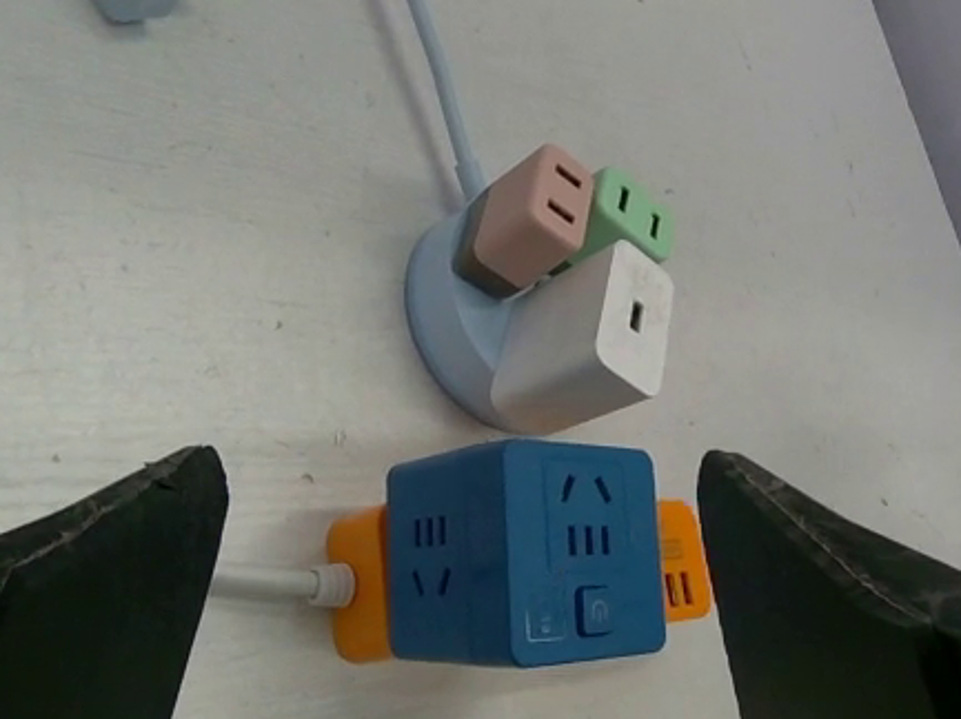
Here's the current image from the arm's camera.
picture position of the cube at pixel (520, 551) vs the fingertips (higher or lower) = lower
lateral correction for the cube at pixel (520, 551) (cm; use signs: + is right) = 1.3
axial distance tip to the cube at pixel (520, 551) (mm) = 26
